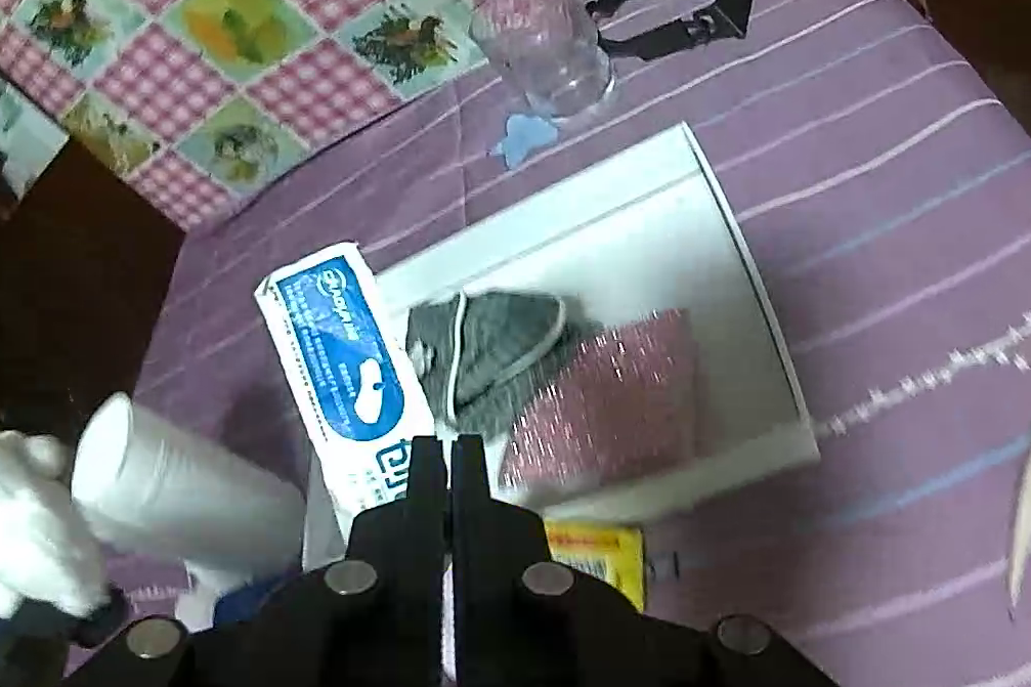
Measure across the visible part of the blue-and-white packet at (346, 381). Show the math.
True span ≈ 2.7 cm
Endpoints: (295, 400), (409, 358)
Span in the image = √((409 − 295)² + (400 − 358)²) = 121 px
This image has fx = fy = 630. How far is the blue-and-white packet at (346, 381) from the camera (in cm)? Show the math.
Distance from the camera = focal length × true span ÷ span in the image = 630 × 2.7 ÷ 121 = 14.1 cm
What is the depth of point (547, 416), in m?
0.31
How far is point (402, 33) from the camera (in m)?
0.56
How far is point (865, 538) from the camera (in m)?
0.20
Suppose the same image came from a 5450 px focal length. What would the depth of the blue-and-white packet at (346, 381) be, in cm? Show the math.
Distance from the camera = focal length × true span ÷ span in the image = 5450 × 2.7 ÷ 121 = 121.6 cm
